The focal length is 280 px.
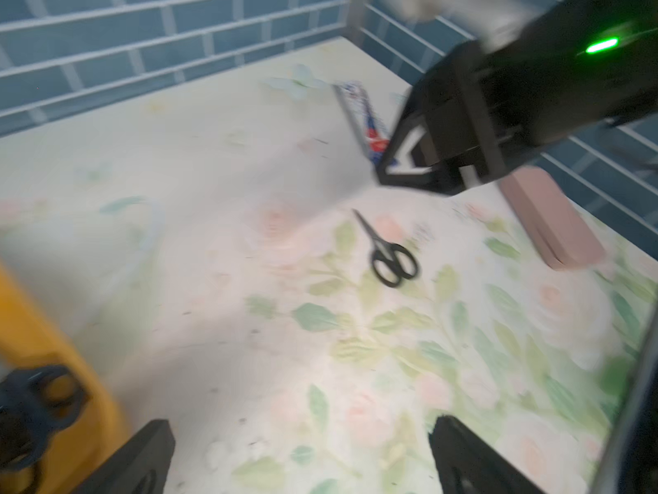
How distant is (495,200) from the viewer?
0.46m

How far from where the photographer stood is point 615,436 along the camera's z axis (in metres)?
0.31

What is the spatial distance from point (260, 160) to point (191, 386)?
27.8 cm

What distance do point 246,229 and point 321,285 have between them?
0.11 meters

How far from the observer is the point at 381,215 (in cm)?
38.5

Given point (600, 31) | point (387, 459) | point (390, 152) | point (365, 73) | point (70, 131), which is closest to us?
point (600, 31)

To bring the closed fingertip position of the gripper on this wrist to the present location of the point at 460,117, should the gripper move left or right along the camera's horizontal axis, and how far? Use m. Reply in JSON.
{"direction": "right", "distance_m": 0.072}

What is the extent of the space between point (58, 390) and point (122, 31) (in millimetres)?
425

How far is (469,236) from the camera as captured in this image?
40.5 cm

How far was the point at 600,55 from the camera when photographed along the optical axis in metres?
0.12

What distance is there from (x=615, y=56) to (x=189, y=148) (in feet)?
1.30

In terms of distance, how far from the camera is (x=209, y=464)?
20.8 centimetres

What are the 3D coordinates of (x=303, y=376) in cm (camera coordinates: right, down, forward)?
(-2.5, 11.7, 25.9)

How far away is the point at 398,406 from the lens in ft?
0.88

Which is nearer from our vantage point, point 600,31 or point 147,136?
point 600,31

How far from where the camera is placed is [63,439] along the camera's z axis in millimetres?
191

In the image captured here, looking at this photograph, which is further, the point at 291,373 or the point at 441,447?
the point at 291,373

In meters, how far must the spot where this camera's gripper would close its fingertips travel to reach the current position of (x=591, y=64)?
0.17

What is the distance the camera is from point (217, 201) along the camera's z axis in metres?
0.34

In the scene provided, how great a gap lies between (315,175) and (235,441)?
30.6 cm

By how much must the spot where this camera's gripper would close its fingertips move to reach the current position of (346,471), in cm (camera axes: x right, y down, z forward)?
(2.3, 12.5, 13.8)

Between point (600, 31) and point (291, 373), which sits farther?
point (291, 373)

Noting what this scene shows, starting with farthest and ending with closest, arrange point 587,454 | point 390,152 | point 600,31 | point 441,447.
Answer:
1. point 587,454
2. point 390,152
3. point 600,31
4. point 441,447

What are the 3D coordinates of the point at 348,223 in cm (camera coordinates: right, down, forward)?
(2.4, -2.7, 36.5)

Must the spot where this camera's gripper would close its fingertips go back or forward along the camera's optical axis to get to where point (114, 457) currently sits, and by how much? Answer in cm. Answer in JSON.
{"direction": "back", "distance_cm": 2.6}

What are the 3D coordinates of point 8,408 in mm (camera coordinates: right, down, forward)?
(-235, 110, 175)

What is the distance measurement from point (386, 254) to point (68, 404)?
1.099 feet
